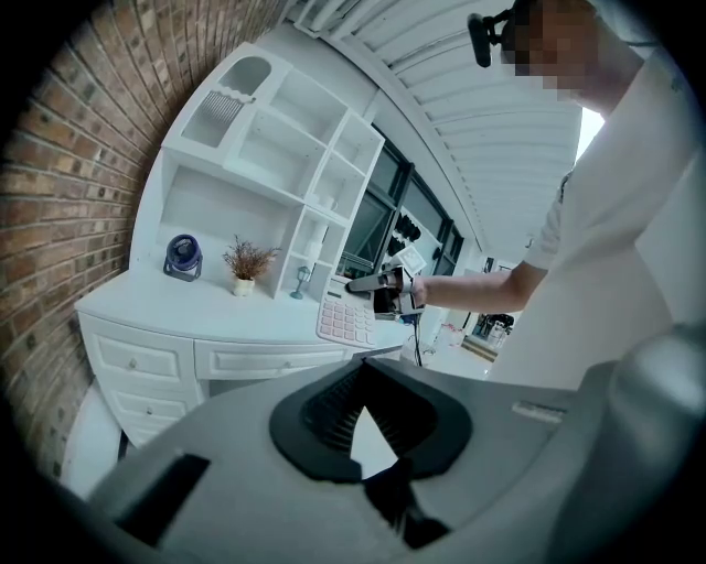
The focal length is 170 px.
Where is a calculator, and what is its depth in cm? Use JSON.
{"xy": [346, 316], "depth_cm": 31.3}
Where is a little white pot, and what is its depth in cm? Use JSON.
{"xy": [241, 286], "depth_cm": 65.9}
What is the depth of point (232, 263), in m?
0.62
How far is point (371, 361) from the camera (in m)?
0.11
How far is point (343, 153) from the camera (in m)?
1.02
